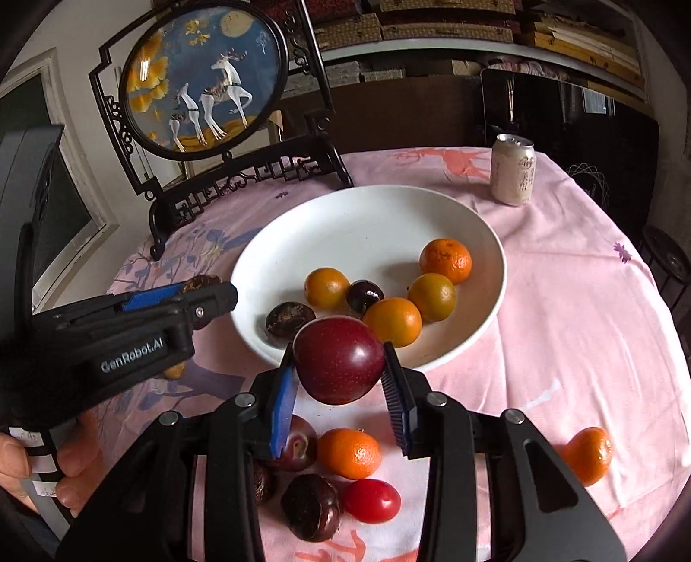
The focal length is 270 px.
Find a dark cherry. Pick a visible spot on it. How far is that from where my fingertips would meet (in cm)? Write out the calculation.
Where the fingertips would meet: pixel (344, 356), depth ≈ 12.9 cm
Dark cherry: pixel (364, 296), depth ≈ 20.4 cm
Forward = object depth - fingertip depth = 20.4 - 12.9 = 7.5 cm
Right of the fingertips ≈ 1.6 cm
Down from the fingertips ≈ -2.6 cm
Straight-line distance = √(forward² + right² + down²) = √(7.5² + 1.6² + (-2.6)²) = 8.1 cm
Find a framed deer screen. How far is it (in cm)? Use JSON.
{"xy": [203, 82], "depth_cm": 29.9}
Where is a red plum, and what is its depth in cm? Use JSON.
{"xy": [339, 359], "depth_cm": 9.7}
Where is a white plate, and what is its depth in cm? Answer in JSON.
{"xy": [367, 229], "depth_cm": 30.6}
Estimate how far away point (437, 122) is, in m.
0.855
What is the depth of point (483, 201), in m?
0.317
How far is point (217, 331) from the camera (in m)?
0.244
